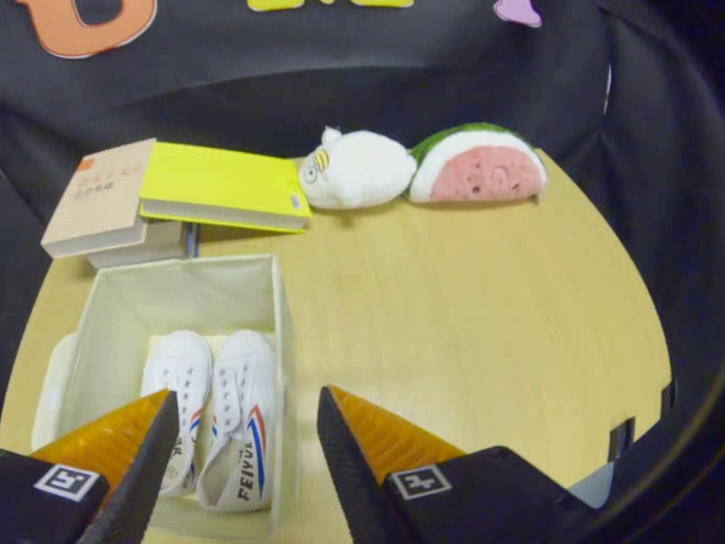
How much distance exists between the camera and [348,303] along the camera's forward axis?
455 mm

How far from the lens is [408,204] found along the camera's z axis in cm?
60.2

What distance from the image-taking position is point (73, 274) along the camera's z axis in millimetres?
461

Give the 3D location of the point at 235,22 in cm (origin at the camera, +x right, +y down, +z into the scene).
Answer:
(-18.2, -53.1, 43.2)

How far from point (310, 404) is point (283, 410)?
0.519 ft

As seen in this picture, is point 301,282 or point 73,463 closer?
point 73,463

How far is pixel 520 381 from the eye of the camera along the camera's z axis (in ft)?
1.244

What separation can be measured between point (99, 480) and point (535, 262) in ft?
1.984

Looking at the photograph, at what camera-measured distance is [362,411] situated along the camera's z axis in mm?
130

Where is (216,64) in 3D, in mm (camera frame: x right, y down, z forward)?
(-245, -465, 498)

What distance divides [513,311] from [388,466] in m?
0.423

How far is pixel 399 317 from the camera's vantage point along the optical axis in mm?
444

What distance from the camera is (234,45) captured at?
0.473 metres

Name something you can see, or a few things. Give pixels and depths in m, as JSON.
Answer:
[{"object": "table", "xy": [464, 312], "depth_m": 0.454}, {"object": "box", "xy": [174, 291], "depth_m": 0.311}]

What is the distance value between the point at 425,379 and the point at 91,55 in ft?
2.805

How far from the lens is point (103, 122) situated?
1.633ft

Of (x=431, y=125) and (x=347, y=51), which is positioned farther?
(x=431, y=125)
